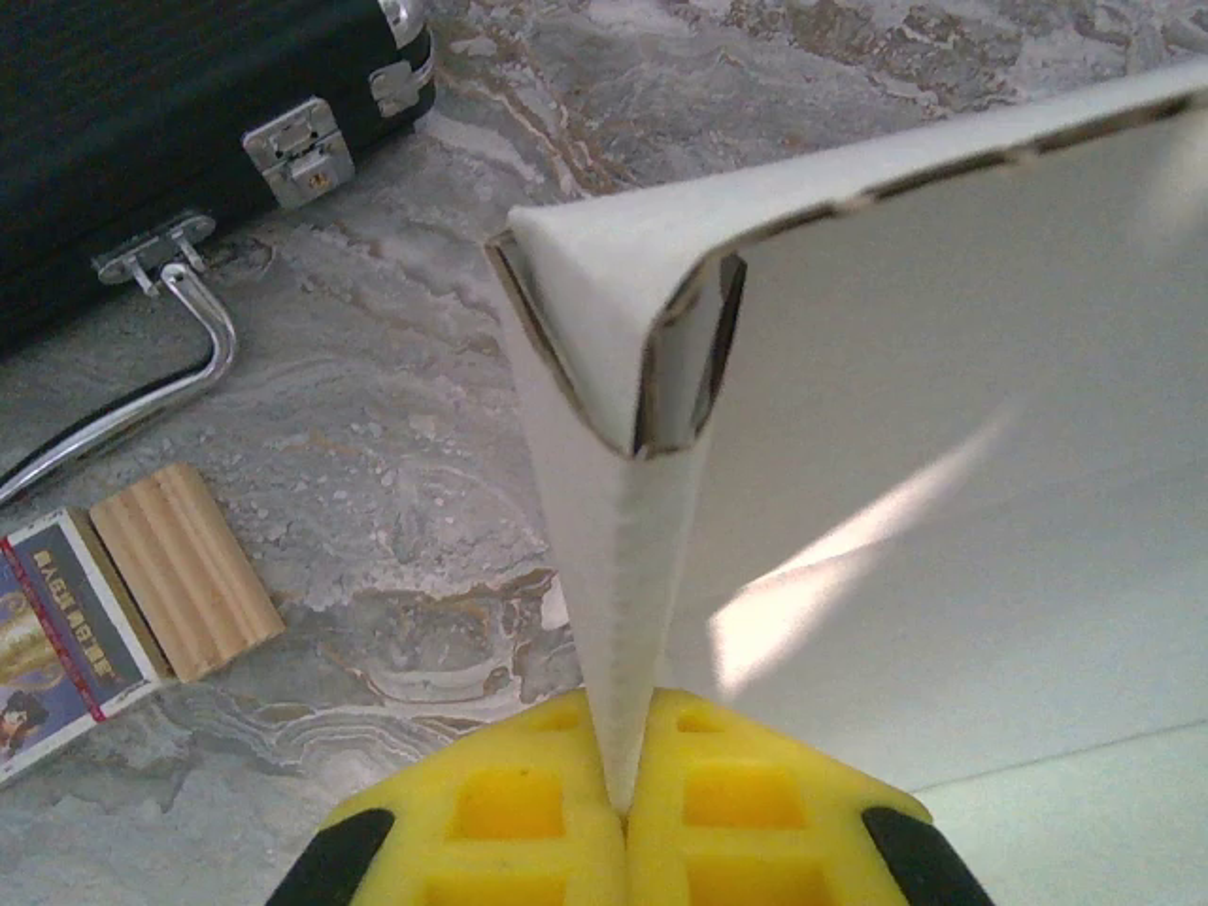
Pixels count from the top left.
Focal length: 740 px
What is the position of the handle expressed in the camera frame? Axes: x right, y down, z forward. Answer in inches.
(-5.6, -0.7, 9.1)
Report the vector from the camera to the small printed card as three numbers in inches, with axes x right, y down, z forward.
(-6.2, 2.0, 8.1)
